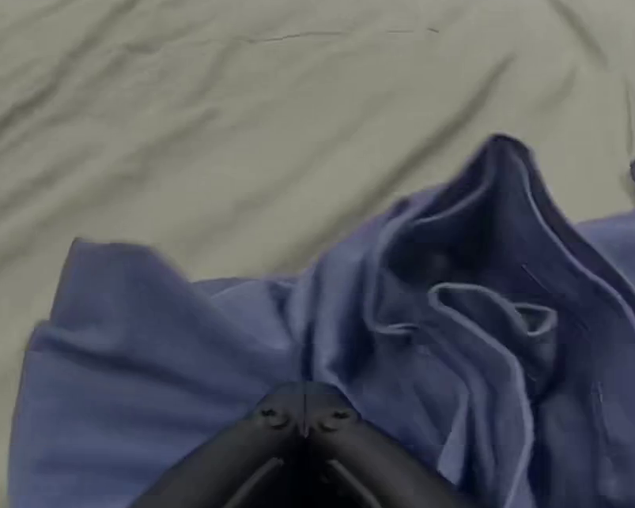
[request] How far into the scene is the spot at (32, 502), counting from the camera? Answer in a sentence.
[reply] Along the camera's viewing axis, the spot at (32, 502) is 3.5 inches out.
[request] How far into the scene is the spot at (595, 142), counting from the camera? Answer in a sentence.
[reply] Along the camera's viewing axis, the spot at (595, 142) is 9.2 inches out.
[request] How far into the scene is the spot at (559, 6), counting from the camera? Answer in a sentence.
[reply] Along the camera's viewing axis, the spot at (559, 6) is 14.9 inches out.
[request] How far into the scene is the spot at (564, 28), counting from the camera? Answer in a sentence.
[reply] Along the camera's viewing axis, the spot at (564, 28) is 13.4 inches out.
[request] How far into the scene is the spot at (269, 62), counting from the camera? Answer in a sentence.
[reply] Along the camera's viewing axis, the spot at (269, 62) is 10.3 inches out.
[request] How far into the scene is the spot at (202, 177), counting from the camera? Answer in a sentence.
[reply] Along the camera's viewing axis, the spot at (202, 177) is 7.7 inches out.
